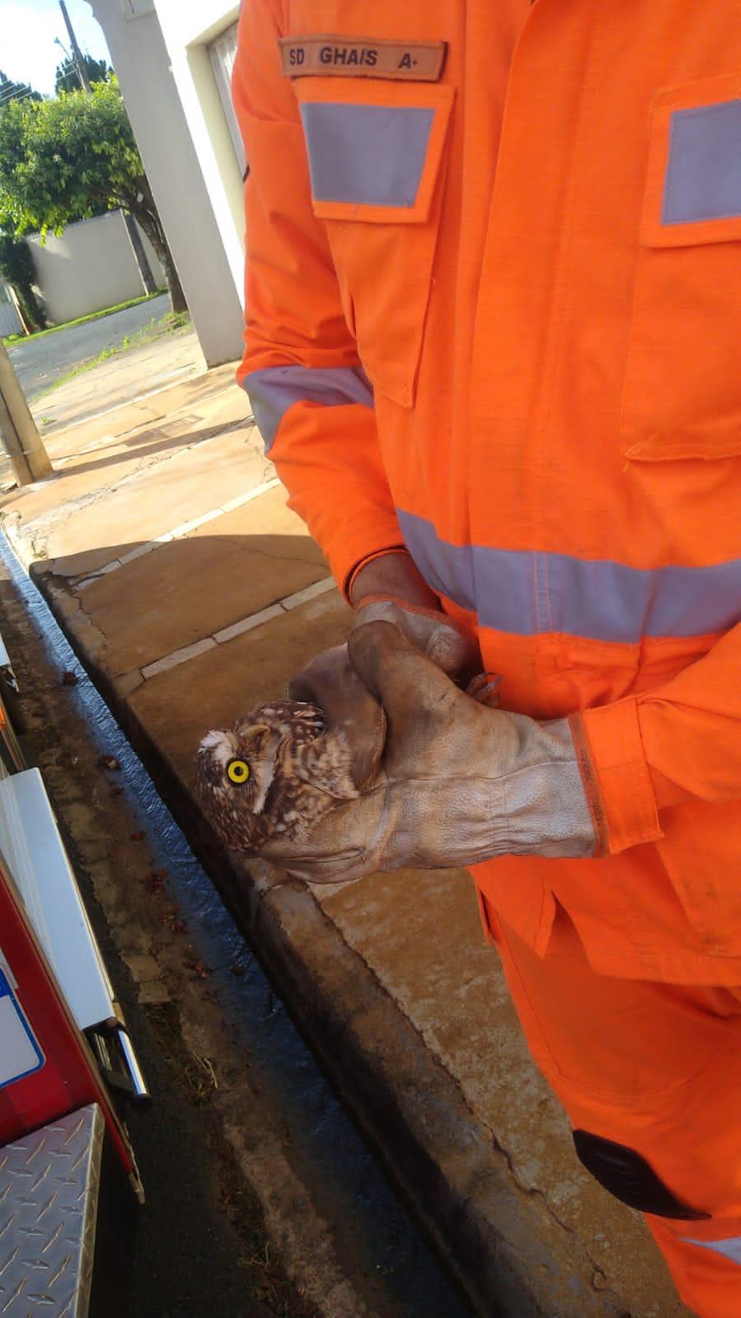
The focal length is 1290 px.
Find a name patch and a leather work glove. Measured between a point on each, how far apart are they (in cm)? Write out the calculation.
Name patch: at (363, 58), depth: about 80.2 cm
Leather work glove: at (443, 780), depth: about 84.3 cm
Gap across the image: about 45.4 cm
Depth gap = 84.3 - 80.2 = 4.1 cm
Total distance = sqrt(gap across the image^2 + depth gap^2) = sqrt(45.4^2 + 4.1^2) = 45.6 cm
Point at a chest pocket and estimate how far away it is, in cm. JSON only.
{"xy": [378, 208], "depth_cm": 81.1}
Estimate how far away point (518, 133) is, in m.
0.734
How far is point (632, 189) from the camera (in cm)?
71.2
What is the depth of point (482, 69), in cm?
75.3
